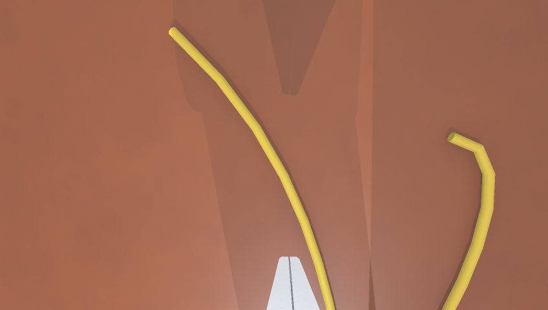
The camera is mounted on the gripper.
Seen from the camera, the spot at pixel [209, 203] lies at a depth of 21 centimeters.
The spot at pixel [65, 42] sits 21 centimeters from the camera.
Seen from the camera, the spot at pixel [31, 118] lies at a depth of 22 centimeters.
The straight-line distance between the spot at pixel [65, 42] and the spot at pixel [212, 300] is 24 centimeters.
The distance from the camera to the spot at pixel [46, 164] is 22 centimeters.
The spot at pixel [266, 124] lies at roughly 20 centimeters from the camera.
The vector from the spot at pixel [31, 118] to the spot at pixel [209, 203] has a length of 16 centimeters.
The camera is separated from the spot at pixel [212, 300] by 22 centimeters.
